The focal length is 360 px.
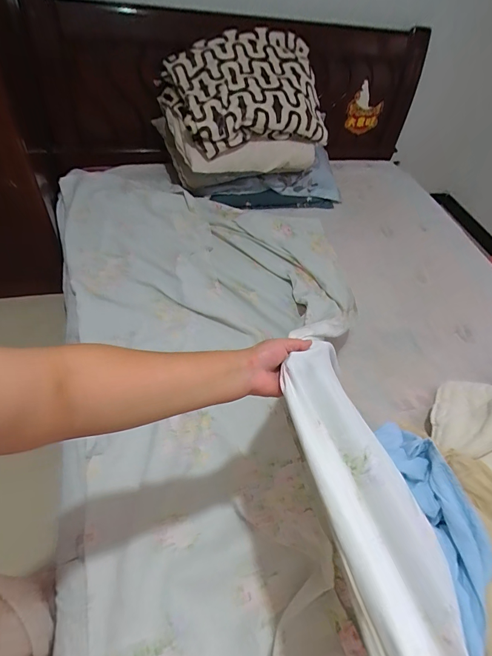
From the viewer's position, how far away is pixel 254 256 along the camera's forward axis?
1371 mm

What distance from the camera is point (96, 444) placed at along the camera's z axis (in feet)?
2.978

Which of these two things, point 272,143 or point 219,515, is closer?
point 219,515

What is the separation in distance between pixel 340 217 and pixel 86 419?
1396 millimetres

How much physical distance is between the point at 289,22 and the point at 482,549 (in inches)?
65.43

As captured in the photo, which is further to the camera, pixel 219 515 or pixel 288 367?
pixel 219 515

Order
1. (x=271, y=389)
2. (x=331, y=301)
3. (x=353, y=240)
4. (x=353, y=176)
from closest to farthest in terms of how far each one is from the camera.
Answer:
1. (x=271, y=389)
2. (x=331, y=301)
3. (x=353, y=240)
4. (x=353, y=176)

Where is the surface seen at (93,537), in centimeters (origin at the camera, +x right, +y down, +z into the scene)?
(-33.8, 46.4, 79.8)

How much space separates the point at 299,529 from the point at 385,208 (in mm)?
1343

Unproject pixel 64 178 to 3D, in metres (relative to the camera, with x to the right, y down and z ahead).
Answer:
(-0.774, -0.637, 1.535)

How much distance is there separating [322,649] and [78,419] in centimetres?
67.7

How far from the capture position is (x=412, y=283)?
1.362 m

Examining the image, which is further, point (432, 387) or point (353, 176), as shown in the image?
point (353, 176)

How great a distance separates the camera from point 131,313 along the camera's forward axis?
1.208 m

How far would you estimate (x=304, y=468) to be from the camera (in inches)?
34.20

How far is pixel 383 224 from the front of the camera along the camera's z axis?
1.520m

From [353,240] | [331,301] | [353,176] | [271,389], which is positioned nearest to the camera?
[271,389]

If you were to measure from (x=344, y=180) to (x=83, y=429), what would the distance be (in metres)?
1.639

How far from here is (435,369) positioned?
1.169 m

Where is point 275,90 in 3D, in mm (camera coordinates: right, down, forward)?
(98, -797, 1205)

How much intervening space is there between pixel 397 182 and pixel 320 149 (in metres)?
0.603

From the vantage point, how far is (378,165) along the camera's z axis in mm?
1868

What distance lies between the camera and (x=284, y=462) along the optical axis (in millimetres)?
919
